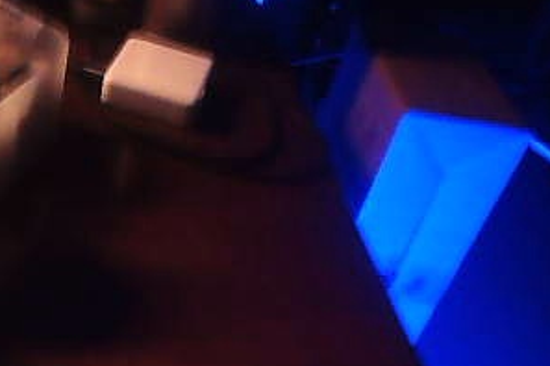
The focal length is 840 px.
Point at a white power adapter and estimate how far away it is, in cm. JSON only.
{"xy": [156, 76], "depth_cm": 68.4}
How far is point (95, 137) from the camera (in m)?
0.65
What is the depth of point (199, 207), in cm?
60.8
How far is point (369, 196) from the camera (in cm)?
76.1
